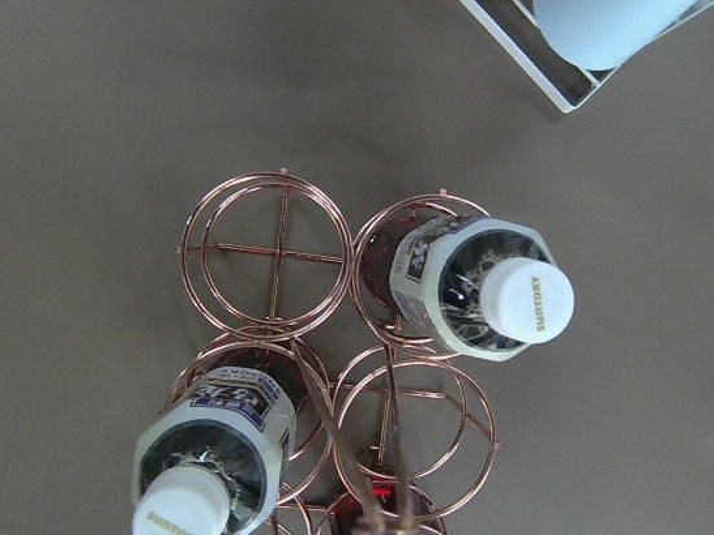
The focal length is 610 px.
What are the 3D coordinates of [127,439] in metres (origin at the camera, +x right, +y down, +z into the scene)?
(-0.154, 0.116, 0.413)

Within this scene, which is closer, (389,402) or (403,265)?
(403,265)

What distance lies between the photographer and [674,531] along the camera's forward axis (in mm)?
450

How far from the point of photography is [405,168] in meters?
0.425

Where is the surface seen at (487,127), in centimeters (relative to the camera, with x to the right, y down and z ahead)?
(9.3, -10.0, 42.9)

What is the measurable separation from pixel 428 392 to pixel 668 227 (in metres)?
0.215

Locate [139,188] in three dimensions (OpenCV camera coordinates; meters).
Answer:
(-0.145, -0.053, 0.409)

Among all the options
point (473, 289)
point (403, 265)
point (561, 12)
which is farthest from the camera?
point (561, 12)

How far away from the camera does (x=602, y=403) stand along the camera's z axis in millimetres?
442

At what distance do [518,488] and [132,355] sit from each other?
28.8 cm

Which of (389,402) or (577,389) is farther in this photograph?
(577,389)

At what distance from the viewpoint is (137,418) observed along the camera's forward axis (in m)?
0.413

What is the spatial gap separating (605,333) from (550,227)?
8.8 centimetres

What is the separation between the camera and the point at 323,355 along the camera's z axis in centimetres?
42.3

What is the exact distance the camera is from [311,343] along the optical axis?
423 mm

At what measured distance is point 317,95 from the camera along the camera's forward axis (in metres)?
0.418

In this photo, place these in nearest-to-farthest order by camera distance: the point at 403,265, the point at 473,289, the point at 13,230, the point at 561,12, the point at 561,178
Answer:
the point at 473,289 < the point at 403,265 < the point at 561,12 < the point at 13,230 < the point at 561,178

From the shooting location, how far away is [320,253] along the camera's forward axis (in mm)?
422

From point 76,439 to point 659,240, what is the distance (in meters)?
0.433

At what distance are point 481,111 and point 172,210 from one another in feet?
0.735

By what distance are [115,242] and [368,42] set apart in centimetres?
21.9

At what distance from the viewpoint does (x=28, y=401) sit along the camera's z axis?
1.333ft
